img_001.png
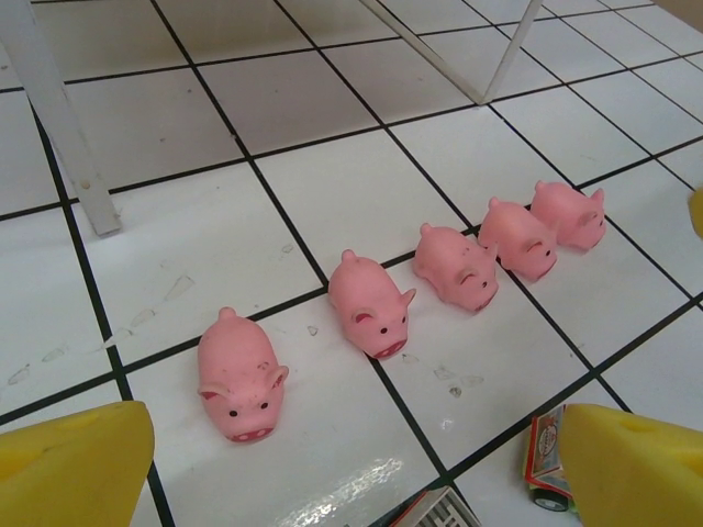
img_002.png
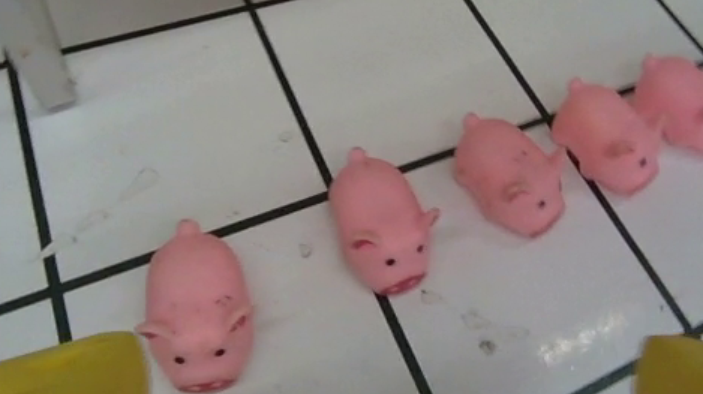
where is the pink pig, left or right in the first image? Left
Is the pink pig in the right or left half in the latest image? Left
